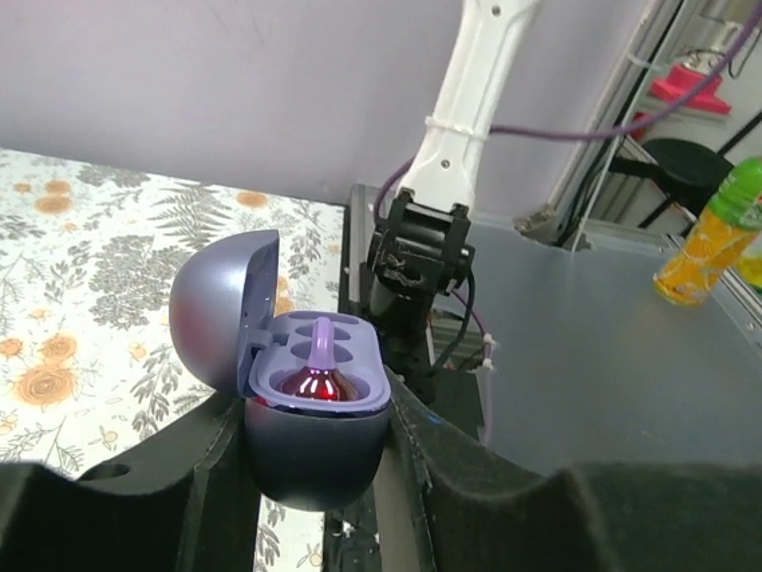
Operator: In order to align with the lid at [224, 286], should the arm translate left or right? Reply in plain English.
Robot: The lid at [224, 286]? left.
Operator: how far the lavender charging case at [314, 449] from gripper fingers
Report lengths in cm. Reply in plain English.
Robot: 6.0 centimeters in a straight line.
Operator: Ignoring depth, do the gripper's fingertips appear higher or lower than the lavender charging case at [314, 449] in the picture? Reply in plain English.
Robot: In the picture, the gripper's fingertips appear higher than the lavender charging case at [314, 449].
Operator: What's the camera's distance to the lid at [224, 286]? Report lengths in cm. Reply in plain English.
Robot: The depth is 8.8 centimeters.
